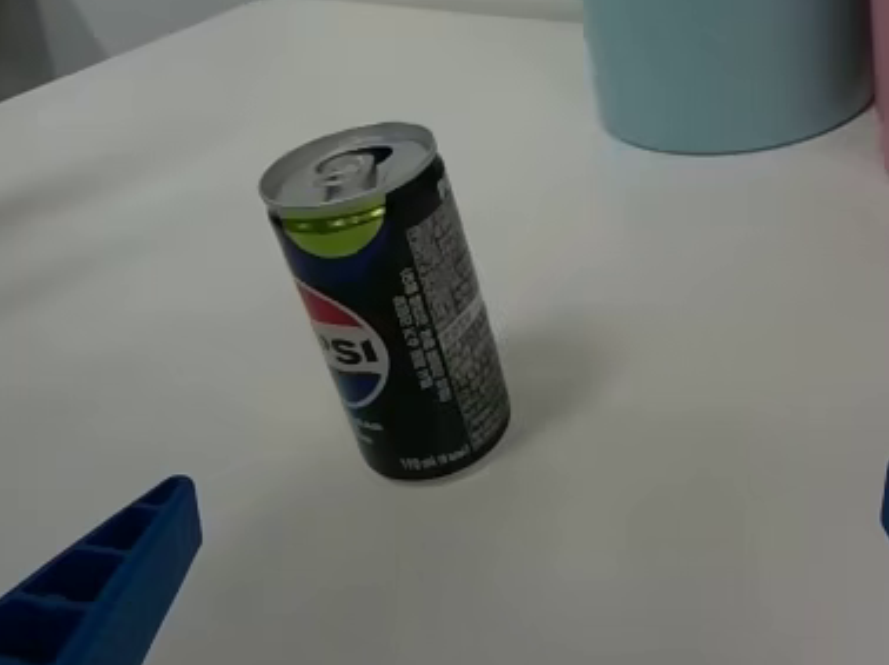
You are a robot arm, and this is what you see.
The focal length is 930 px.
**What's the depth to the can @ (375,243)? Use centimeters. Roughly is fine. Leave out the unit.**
25

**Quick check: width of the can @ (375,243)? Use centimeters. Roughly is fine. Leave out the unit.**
5

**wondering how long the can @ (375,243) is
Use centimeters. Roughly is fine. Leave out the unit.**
11

